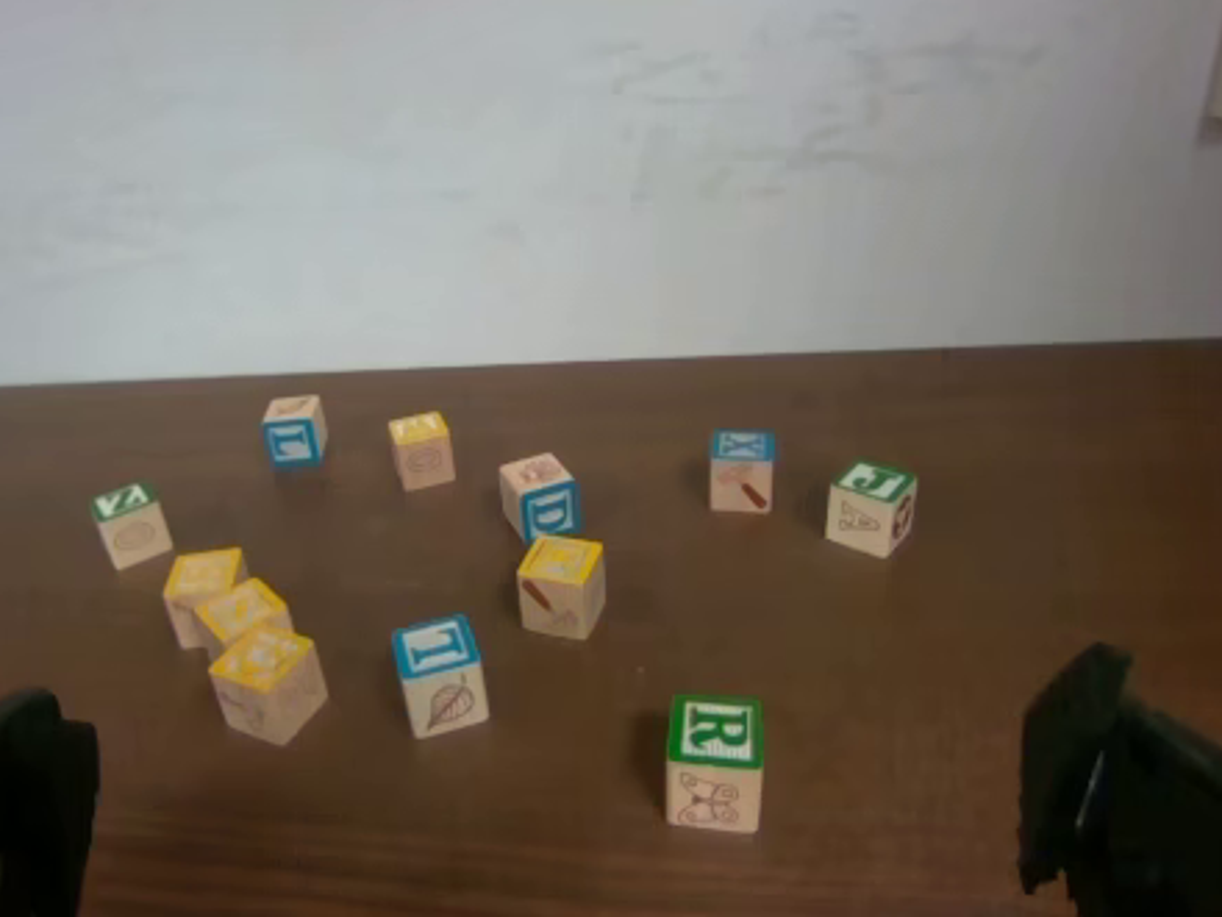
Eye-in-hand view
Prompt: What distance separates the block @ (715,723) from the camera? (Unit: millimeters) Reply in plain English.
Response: Approximately 300 millimetres.

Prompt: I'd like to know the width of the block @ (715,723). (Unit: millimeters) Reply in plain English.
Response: Probably around 30 millimetres.

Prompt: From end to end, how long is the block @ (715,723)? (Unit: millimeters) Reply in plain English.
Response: Roughly 42 millimetres.

